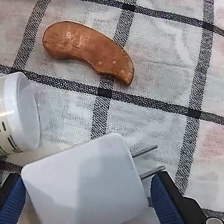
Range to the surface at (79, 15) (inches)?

Close to 5.4 inches.

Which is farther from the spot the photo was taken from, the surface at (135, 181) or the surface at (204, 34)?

I think the surface at (204, 34).

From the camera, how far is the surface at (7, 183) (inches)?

I'd estimate 3.9 inches.

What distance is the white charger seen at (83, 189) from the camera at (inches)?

About 4.3 inches from the camera.

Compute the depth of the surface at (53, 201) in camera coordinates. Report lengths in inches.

Roughly 4.2 inches.

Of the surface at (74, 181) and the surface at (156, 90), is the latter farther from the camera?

yes

